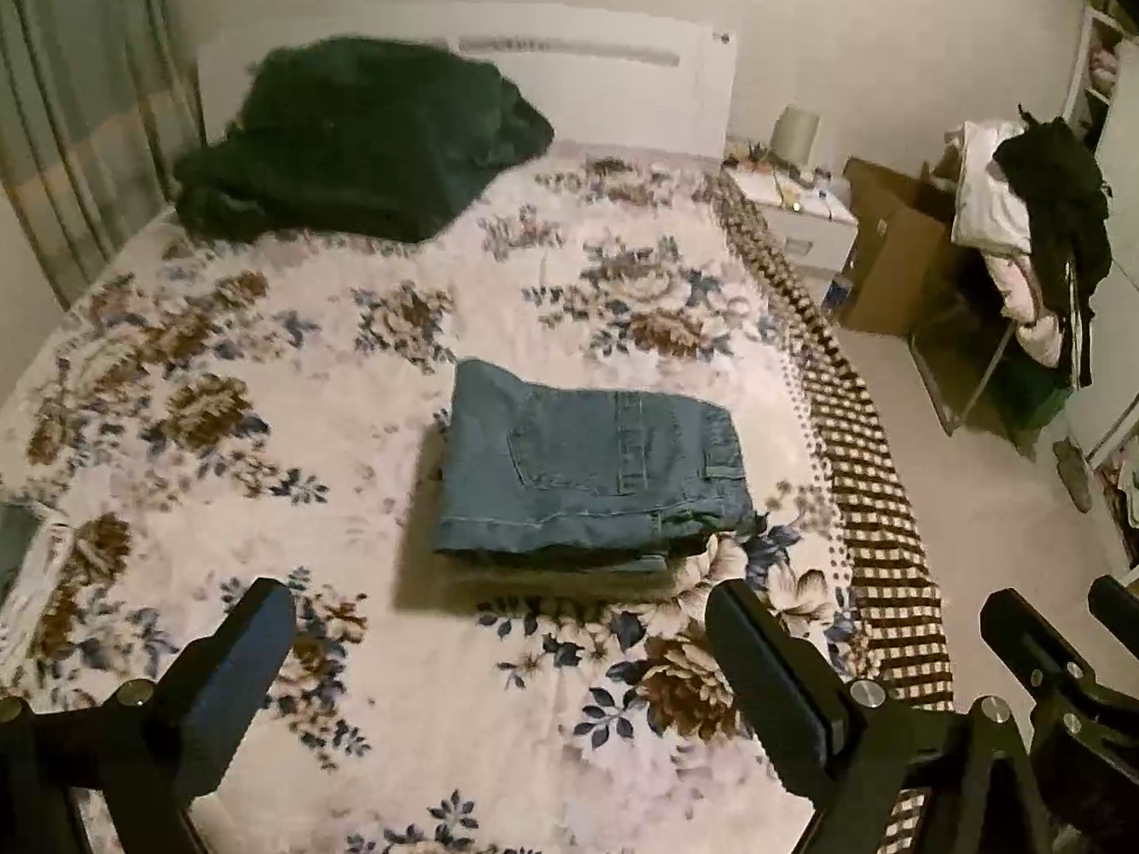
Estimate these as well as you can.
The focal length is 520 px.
[request] Does the blue denim pants or the flowered bedspread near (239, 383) sit farther from the camera? Reply in plain English.
[reply] My answer is the flowered bedspread.
[request] how far apart the white headboard near (606, 76) and the blue denim pants near (593, 464)
Roughly is fine. Reply in plain English.
[reply] Roughly 127 cm in a straight line.
[request] how far apart the dark green blanket near (358, 136) and the flowered bedspread
Roughly is fine. Reply in plain English.
[reply] approx 62 cm
